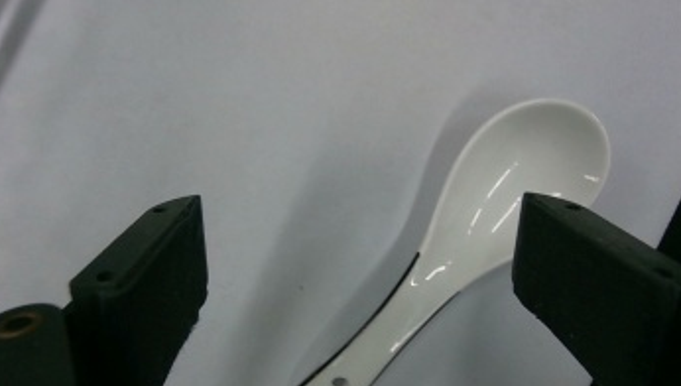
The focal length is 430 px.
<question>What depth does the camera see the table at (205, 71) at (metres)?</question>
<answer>Around 0.154 m</answer>
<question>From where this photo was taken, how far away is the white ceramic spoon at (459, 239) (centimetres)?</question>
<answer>Around 15.5 cm</answer>
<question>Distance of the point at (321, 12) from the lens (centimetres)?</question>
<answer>Around 15.6 cm</answer>
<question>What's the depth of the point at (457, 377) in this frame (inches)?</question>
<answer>Around 6.1 in</answer>
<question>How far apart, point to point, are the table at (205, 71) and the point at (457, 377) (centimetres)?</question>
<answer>Around 14.3 cm</answer>
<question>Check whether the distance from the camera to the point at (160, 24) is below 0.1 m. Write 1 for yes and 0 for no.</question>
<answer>0</answer>
